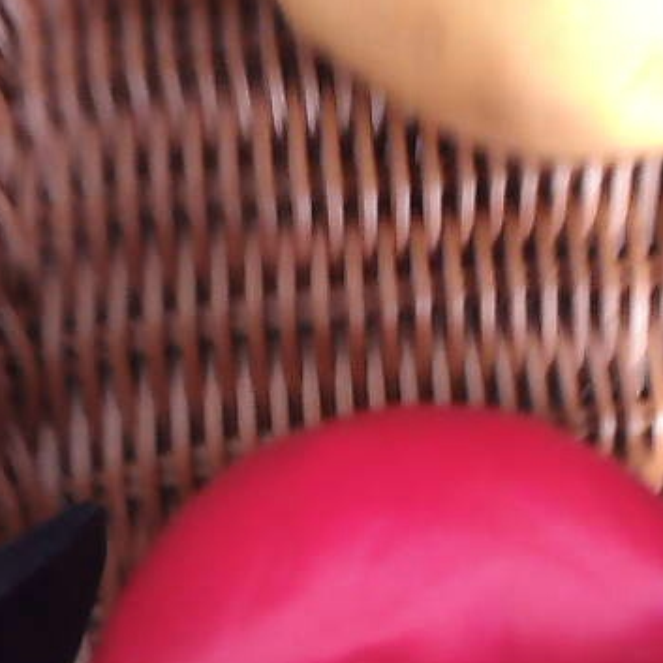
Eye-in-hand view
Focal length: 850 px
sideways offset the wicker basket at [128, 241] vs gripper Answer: Left: 4.8 centimeters
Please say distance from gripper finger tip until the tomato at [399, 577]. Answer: 4.3 centimeters
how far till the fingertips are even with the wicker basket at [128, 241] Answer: 2.8 centimeters
